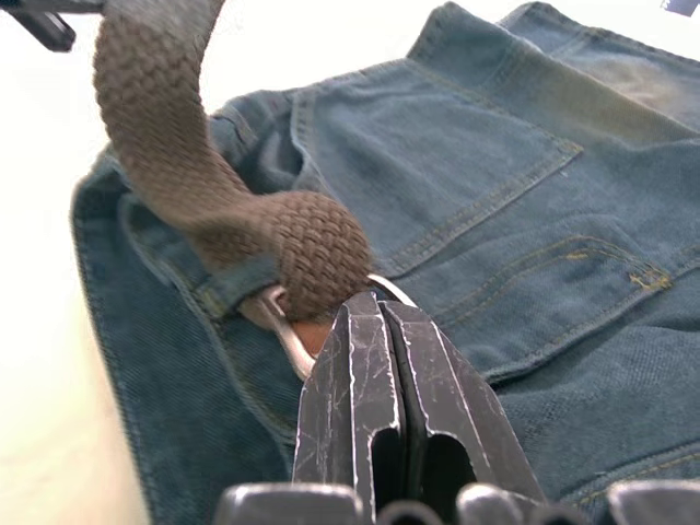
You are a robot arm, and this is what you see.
<question>Given the buckle seen at x=287, y=334 and the point at x=166, y=328, return the one closer to the camera.
(A) the point at x=166, y=328 (B) the buckle seen at x=287, y=334</question>
<answer>(B) the buckle seen at x=287, y=334</answer>
<question>Along the viewing direction, how far away is the point at x=662, y=330?
(A) 0.17 metres (B) 0.29 metres</question>
<answer>(A) 0.17 metres</answer>
<question>How far back from the lens is the point at x=608, y=172?
(A) 0.25 metres (B) 0.80 metres (C) 0.45 metres (D) 1.42 metres</question>
<answer>(A) 0.25 metres</answer>
<question>Distance of the point at x=165, y=159 from the lens?
(A) 0.14 metres (B) 0.43 metres (C) 0.25 metres</question>
<answer>(A) 0.14 metres</answer>
<question>How far is the point at x=165, y=159 to the buckle seen at x=287, y=334?
(A) 0.05 metres (B) 0.07 metres (C) 0.15 metres (D) 0.11 metres</question>
<answer>(B) 0.07 metres</answer>
<question>Please tell me the depth of the point at x=549, y=124 as seen from the camera.
(A) 0.06 metres (B) 0.29 metres (C) 0.61 metres (D) 0.13 metres</question>
<answer>(B) 0.29 metres</answer>
<question>Report the depth value at the point at x=607, y=373.
(A) 0.15 metres (B) 0.07 metres (C) 0.02 metres (D) 0.03 metres</question>
<answer>(A) 0.15 metres</answer>
<question>Please tell me the depth of the point at x=377, y=179 as seen from the camera.
(A) 0.39 metres (B) 0.24 metres</question>
<answer>(B) 0.24 metres</answer>
